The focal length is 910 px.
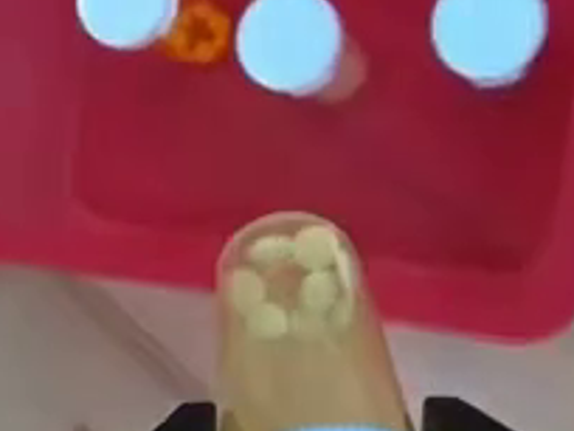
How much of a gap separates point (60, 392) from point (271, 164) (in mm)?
115

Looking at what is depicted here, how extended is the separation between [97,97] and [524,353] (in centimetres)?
16.8

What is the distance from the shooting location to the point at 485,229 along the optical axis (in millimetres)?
290

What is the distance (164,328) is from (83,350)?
0.110 ft

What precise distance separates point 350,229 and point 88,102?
10.3cm

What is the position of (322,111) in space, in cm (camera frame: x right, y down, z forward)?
(1.1, -3.3, 30.3)

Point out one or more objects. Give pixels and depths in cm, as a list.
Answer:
- red bin (1, 128): 28.9 cm
- medicine bottle (299, 356): 10.6 cm

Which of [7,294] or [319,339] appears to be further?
[7,294]

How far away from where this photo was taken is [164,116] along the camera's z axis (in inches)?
12.53

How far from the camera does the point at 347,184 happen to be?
302mm

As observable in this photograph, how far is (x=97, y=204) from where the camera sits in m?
0.326

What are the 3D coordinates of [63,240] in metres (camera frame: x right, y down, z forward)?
(-0.074, 0.009, 0.303)

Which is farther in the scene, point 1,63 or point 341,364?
point 1,63

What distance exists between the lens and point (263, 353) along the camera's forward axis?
0.355 feet

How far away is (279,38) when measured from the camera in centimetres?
24.0

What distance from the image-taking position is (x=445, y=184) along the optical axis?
0.962 feet

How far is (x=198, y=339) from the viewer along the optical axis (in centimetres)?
31.7

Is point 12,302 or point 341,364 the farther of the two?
point 12,302
